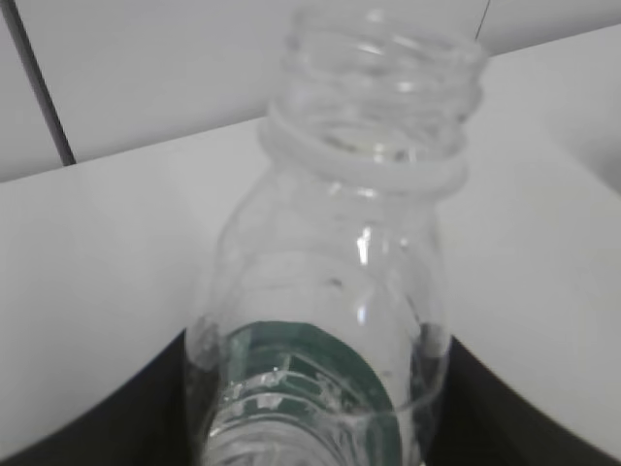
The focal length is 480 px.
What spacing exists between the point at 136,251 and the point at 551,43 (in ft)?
1.65

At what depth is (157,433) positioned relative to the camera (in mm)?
76

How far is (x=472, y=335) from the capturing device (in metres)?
0.28

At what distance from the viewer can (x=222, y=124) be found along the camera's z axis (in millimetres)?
419

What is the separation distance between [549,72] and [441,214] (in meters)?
0.26

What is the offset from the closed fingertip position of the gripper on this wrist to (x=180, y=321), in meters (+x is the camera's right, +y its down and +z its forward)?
(-0.077, 0.029, 0.155)

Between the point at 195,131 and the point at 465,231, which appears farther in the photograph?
the point at 195,131

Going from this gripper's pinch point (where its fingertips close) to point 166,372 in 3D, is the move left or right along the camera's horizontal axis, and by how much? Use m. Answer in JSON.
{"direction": "left", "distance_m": 0.029}

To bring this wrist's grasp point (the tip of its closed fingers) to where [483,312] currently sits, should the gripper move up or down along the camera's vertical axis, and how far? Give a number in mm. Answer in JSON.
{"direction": "down", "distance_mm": 27}

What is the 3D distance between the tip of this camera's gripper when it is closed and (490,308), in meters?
0.21

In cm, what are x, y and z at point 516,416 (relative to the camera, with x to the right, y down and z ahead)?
(3.4, 3.3, 7.9)

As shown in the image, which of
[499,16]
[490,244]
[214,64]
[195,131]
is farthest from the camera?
[499,16]

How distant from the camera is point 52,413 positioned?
0.776 feet

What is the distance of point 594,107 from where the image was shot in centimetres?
46.2

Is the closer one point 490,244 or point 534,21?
point 490,244

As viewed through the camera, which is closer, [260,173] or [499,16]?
[260,173]

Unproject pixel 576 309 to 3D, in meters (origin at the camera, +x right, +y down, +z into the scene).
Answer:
(0.166, 0.058, 0.301)

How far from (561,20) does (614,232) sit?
0.31 meters

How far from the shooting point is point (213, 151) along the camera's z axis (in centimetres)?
38.1

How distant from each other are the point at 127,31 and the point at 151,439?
12.19 inches

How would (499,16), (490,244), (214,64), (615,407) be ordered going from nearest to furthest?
(615,407), (490,244), (214,64), (499,16)

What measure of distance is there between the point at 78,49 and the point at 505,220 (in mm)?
316

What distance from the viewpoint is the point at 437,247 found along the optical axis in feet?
1.06

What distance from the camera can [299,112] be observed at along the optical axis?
401 mm

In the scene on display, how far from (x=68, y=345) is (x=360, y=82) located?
11.91 inches

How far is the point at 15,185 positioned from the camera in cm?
34.0

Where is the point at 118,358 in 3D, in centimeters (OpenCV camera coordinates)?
(-10.3, 7.6, 25.8)
